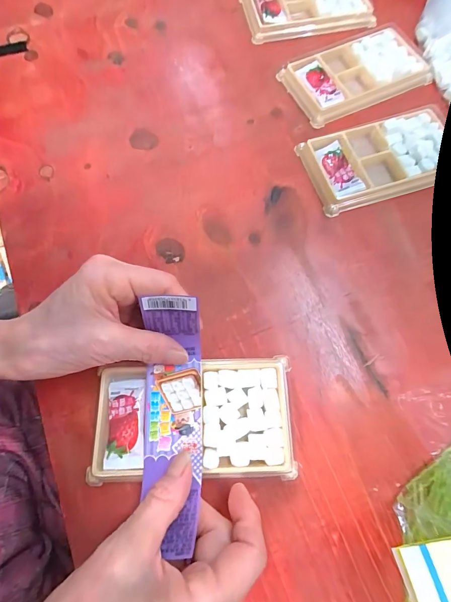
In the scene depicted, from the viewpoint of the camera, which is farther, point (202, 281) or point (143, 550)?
point (202, 281)

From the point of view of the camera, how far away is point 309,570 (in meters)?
0.197

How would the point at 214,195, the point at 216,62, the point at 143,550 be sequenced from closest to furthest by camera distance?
1. the point at 143,550
2. the point at 214,195
3. the point at 216,62

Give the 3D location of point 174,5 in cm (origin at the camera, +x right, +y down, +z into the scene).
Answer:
(-5.9, -34.3, 37.2)

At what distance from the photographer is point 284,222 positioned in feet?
0.912

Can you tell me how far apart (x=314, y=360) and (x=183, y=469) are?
118mm

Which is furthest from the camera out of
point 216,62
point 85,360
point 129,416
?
point 216,62

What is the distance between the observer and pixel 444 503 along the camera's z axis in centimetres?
20.1

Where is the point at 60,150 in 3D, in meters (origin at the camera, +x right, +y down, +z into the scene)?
(-0.158, -0.144, 0.306)

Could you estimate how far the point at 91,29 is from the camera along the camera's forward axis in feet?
1.195

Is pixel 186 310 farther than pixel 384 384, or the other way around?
pixel 384 384

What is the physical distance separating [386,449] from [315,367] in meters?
0.070

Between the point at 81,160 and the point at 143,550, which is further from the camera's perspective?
the point at 81,160

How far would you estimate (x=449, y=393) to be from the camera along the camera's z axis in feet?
0.746

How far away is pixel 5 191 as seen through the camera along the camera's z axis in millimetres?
292

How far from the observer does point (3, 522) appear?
230mm

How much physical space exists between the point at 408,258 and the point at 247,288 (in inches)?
5.44

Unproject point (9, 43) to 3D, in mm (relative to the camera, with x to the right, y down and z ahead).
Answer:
(-240, -286, 356)

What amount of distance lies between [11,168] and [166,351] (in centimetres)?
24.1

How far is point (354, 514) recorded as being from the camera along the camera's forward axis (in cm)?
20.5

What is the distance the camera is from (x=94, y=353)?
0.187 meters

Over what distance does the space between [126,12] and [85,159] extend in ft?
0.714

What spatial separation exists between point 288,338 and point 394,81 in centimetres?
28.2
